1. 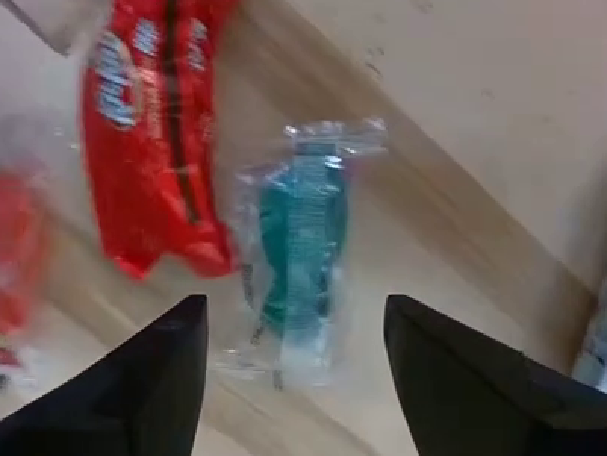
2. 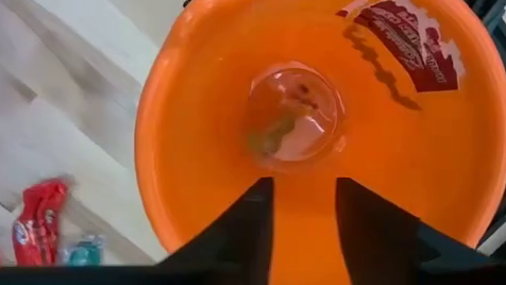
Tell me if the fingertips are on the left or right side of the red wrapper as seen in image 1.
Right.
